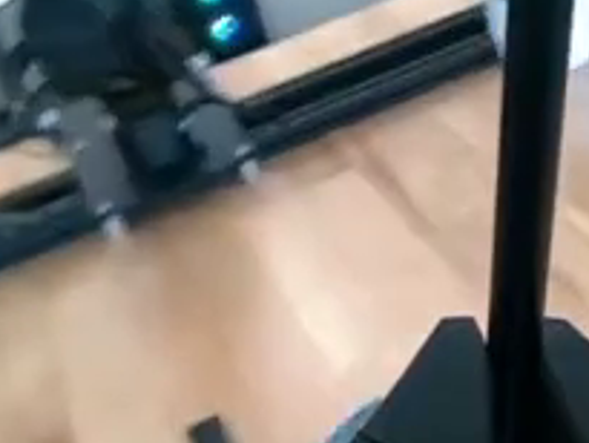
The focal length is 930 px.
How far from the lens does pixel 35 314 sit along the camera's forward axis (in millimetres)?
649

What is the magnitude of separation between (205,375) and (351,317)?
0.09 m

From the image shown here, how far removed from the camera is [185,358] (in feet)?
1.88

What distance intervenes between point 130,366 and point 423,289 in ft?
0.60

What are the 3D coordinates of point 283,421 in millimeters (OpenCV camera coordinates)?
(-4, 107, 508)

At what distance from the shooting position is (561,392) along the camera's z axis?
82mm

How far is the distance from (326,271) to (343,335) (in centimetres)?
6.3

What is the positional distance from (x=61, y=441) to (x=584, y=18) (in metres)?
0.47

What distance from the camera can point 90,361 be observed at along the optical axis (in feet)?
1.95

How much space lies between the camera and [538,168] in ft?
0.30

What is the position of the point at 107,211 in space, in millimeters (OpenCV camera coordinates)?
(-131, -8, 695)

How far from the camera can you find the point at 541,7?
3.31 inches

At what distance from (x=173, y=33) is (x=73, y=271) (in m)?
0.18

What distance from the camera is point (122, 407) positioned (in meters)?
0.56

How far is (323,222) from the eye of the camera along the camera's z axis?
2.120 ft

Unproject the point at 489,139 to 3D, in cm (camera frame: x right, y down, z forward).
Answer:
(14.5, -6.0, 67.4)

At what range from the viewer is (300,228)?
2.123 ft
